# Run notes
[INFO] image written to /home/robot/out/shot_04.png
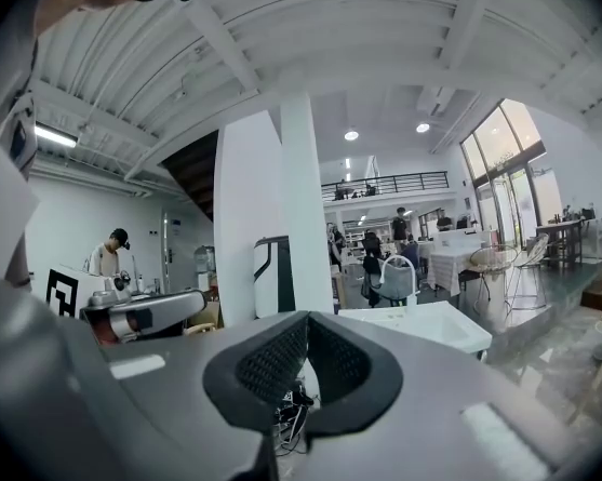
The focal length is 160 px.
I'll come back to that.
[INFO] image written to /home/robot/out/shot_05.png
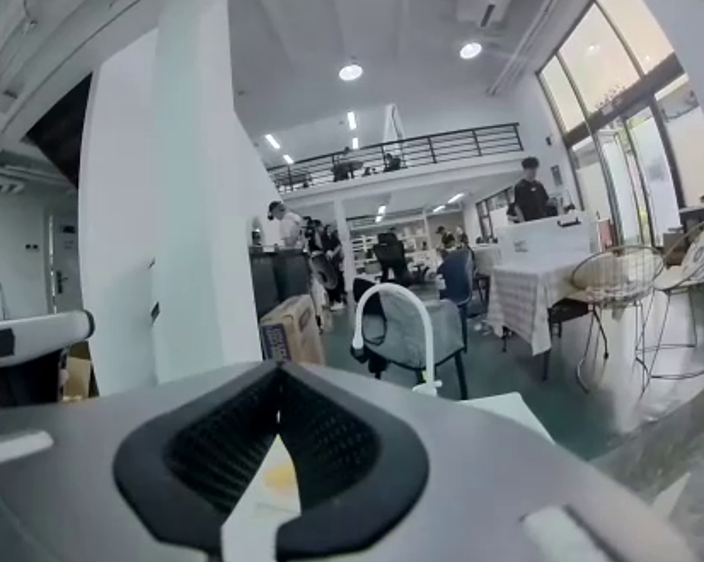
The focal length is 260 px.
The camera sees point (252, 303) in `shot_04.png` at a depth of 1.8 m.
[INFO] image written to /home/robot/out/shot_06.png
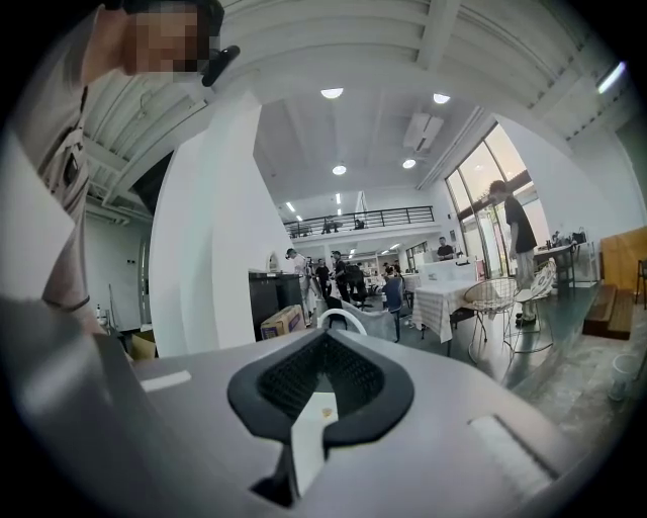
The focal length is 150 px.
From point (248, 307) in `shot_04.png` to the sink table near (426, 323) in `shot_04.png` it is 1.6 m.
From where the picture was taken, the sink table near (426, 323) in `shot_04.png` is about 0.7 m away.
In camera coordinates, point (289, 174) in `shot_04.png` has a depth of 1.0 m.
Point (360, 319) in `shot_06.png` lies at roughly 1.0 m from the camera.
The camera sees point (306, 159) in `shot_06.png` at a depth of 5.3 m.
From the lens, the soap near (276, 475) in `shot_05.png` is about 0.5 m away.
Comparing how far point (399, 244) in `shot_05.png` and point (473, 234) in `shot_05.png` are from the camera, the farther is point (473, 234) in `shot_05.png`.
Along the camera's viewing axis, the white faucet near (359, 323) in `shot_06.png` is 0.4 m out.
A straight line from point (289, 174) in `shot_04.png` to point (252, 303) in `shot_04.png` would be 1.4 m long.
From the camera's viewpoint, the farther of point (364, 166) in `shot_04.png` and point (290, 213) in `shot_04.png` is point (364, 166) in `shot_04.png`.
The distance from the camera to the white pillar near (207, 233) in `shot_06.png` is 0.5 m.
